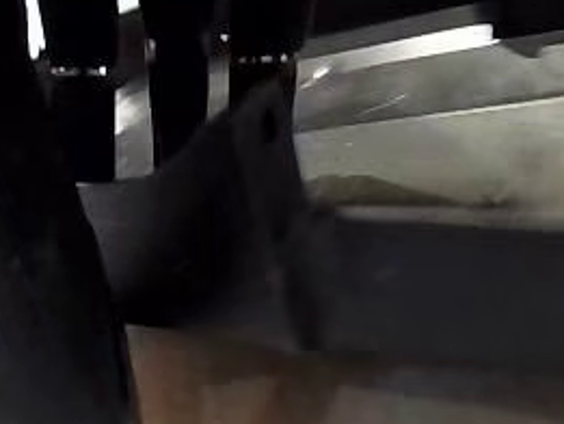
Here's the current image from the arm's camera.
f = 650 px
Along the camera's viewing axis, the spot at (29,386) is 64 mm out.
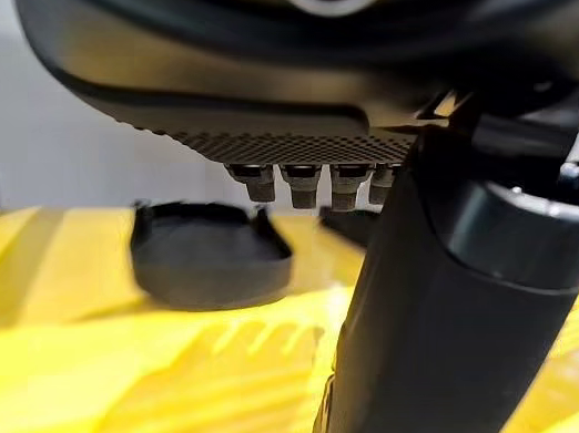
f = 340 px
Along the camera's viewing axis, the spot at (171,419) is 179 mm out.
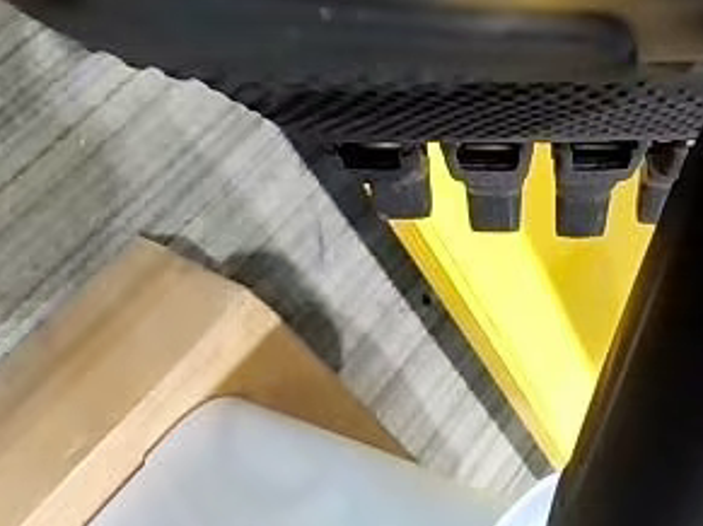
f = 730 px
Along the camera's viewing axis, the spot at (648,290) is 65 mm out.
